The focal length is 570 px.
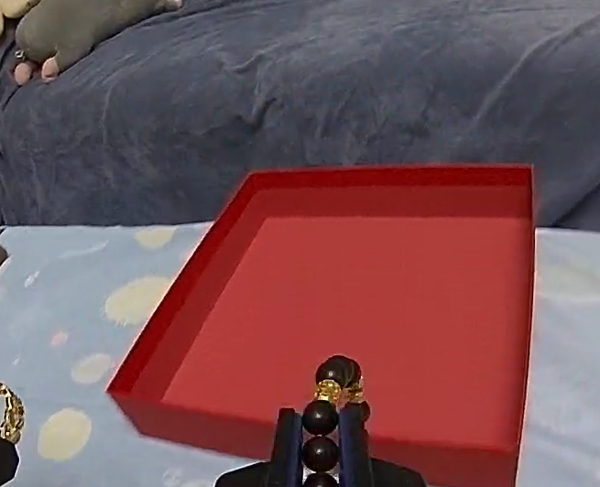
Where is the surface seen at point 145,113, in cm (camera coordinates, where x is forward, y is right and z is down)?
(99.0, -28.4, -24.1)

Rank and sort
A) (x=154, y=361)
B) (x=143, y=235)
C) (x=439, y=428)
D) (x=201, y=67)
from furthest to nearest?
1. (x=201, y=67)
2. (x=143, y=235)
3. (x=154, y=361)
4. (x=439, y=428)

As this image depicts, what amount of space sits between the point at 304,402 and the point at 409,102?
0.582 m

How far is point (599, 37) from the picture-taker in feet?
2.274

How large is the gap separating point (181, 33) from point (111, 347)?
0.821 m

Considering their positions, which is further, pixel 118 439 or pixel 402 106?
pixel 402 106

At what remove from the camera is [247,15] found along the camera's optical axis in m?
1.091

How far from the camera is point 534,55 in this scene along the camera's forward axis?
2.359 feet

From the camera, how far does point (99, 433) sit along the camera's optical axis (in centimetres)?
35.6

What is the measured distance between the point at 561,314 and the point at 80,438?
0.339m

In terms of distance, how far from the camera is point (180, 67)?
96.7 cm

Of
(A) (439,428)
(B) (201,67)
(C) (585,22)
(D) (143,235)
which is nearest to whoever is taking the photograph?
(A) (439,428)

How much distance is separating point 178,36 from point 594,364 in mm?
993

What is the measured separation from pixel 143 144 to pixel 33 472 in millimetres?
771

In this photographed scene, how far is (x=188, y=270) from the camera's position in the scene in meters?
0.403

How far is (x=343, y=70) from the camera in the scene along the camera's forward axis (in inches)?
32.93

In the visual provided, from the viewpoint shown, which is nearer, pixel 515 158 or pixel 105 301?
pixel 105 301

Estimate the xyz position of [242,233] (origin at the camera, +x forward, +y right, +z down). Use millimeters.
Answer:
(472, -48, -8)

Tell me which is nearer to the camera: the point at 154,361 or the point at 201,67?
the point at 154,361

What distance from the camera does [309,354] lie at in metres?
0.373

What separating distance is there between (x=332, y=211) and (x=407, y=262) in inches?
3.60

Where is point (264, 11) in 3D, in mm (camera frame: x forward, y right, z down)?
(1085, -75, -475)

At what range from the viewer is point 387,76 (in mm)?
809
